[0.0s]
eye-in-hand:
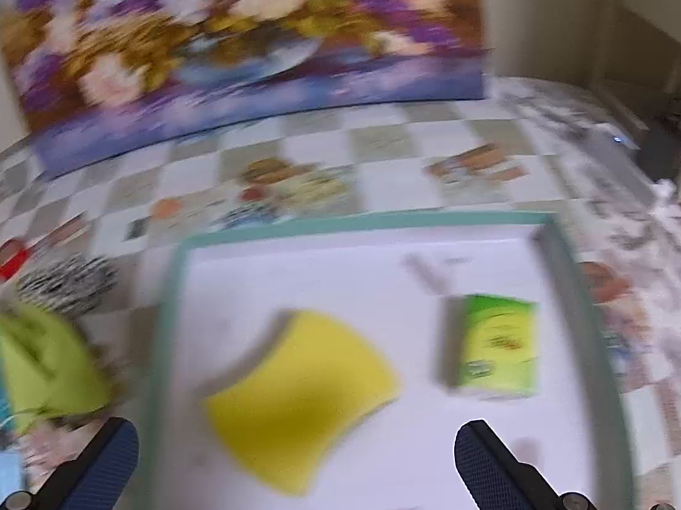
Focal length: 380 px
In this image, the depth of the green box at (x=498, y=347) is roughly 200 mm.
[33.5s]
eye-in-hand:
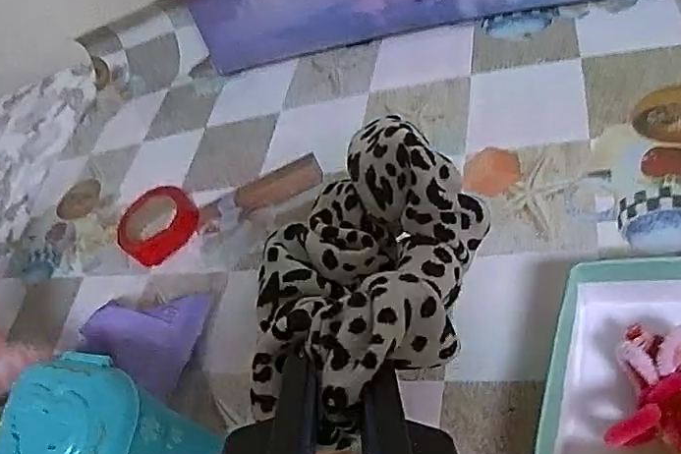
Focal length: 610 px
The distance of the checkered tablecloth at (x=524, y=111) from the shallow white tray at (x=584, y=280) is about 122 mm.
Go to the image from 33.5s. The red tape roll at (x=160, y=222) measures 55 mm across.
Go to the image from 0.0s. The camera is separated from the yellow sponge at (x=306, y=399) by 199 mm.
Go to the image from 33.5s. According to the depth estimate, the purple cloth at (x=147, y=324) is 309 mm from the camera.
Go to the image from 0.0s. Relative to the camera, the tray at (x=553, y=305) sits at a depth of 231 mm.
